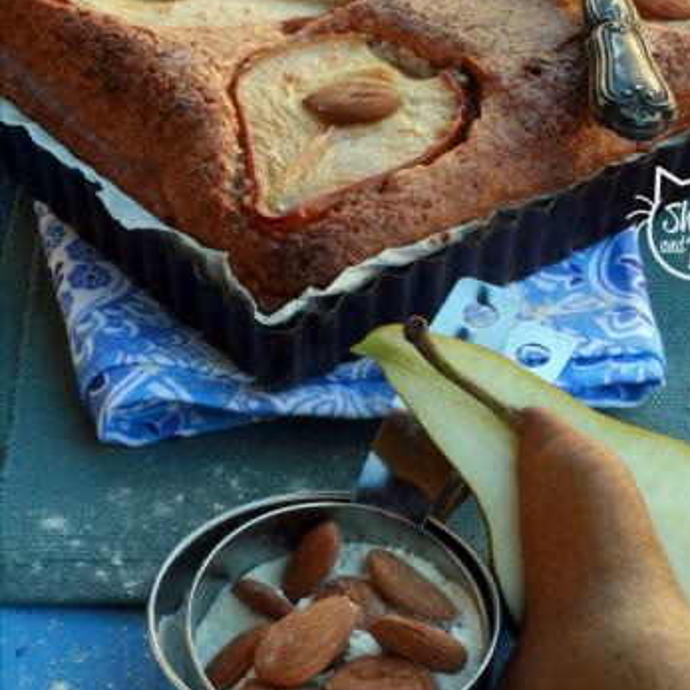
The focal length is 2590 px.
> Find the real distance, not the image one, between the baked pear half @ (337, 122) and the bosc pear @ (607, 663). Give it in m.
0.215m
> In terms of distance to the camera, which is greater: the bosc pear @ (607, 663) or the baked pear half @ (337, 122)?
The baked pear half
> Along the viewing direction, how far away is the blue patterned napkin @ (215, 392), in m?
0.751m
